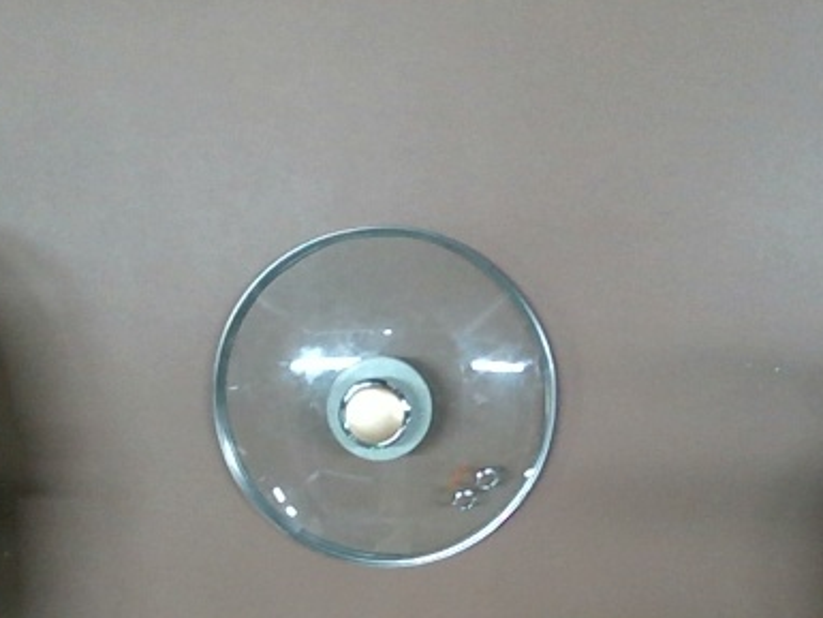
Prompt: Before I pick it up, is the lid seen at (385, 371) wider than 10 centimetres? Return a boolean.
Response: true

